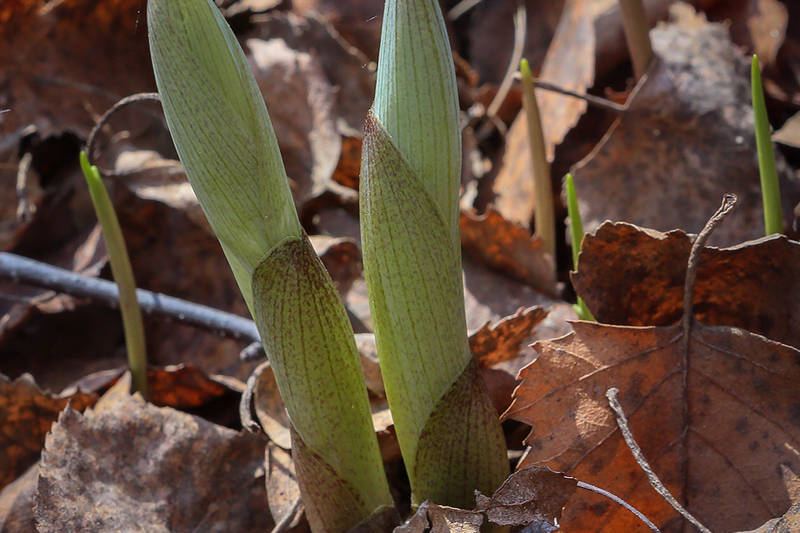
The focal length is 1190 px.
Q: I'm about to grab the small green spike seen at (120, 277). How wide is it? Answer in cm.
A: Close to 0.3cm.
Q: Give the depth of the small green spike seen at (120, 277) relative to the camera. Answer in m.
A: It's about 0.213m away.
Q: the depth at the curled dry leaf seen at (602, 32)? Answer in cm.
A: Looks like 26.2cm.
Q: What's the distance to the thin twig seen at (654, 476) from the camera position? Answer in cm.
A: That's 16.8cm.
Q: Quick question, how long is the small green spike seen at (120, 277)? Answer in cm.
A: 4.6cm.
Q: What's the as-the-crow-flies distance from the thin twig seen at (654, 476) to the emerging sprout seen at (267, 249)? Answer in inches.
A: 2.5in
